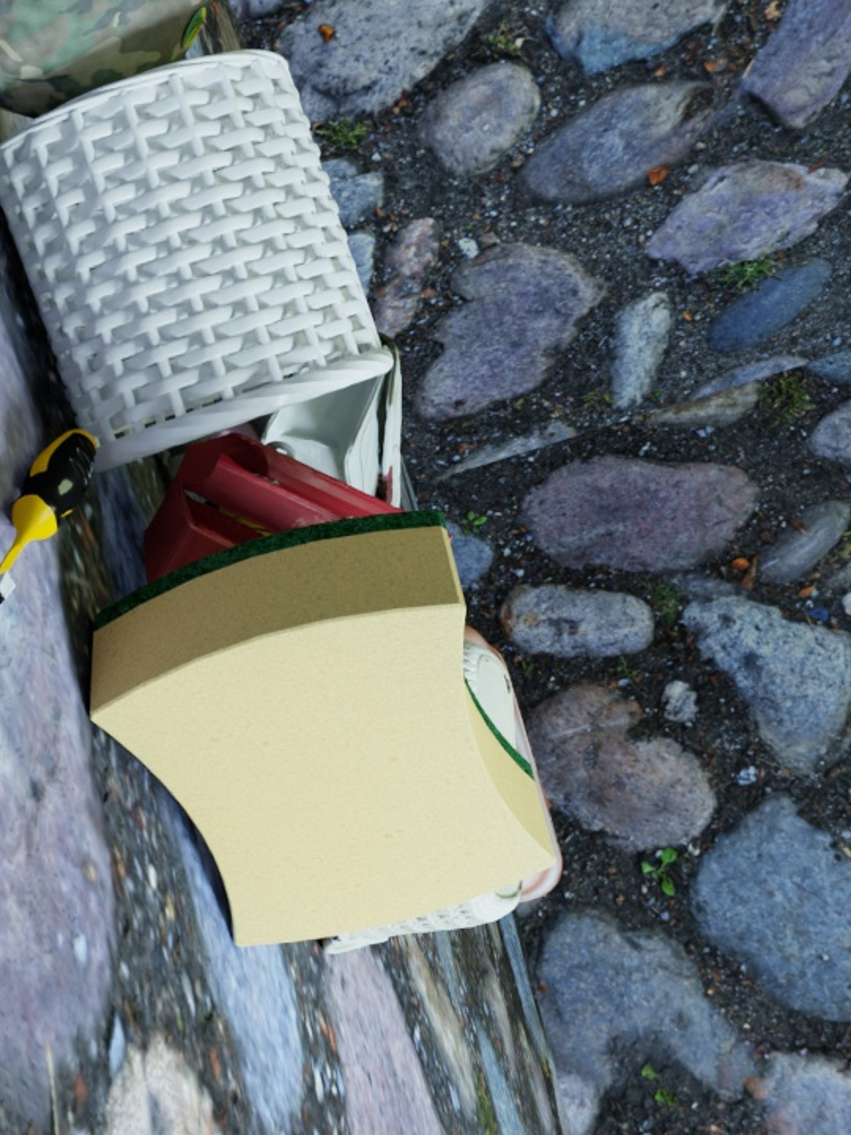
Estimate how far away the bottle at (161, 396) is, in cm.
103.4
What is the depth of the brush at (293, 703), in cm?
80.0
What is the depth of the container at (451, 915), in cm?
110.4
